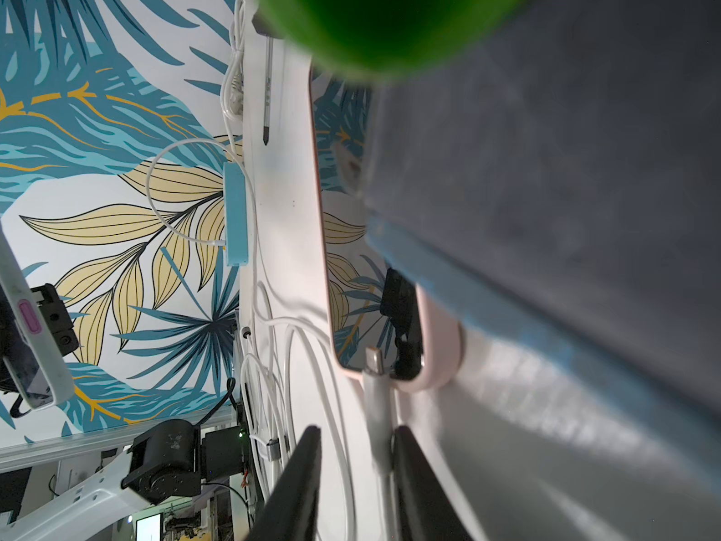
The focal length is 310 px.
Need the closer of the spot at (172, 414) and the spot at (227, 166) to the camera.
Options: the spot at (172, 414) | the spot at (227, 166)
the spot at (227, 166)
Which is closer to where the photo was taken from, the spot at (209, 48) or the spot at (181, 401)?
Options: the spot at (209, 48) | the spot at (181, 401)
the spot at (209, 48)
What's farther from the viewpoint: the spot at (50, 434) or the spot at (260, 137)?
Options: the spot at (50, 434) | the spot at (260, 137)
the spot at (50, 434)
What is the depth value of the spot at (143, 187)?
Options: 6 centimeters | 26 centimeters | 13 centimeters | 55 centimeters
55 centimeters
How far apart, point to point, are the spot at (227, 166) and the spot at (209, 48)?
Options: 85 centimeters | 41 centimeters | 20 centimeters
20 centimeters
